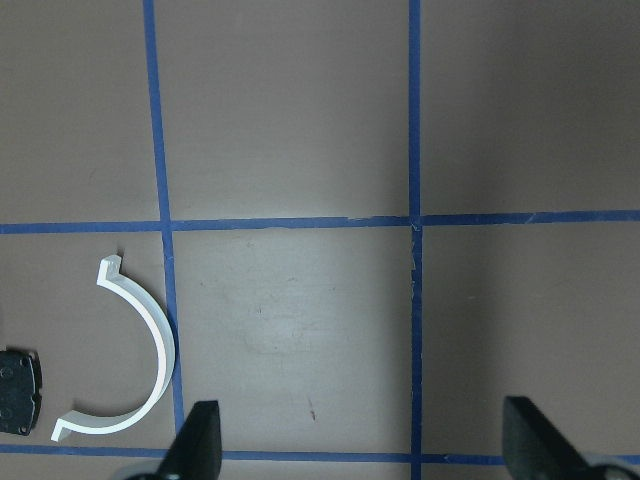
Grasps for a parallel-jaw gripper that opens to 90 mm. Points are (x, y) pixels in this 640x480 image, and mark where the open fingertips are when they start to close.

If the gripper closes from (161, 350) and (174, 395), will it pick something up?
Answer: No

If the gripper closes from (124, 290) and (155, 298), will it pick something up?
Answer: No

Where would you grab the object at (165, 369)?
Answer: [[154, 370], [182, 380]]

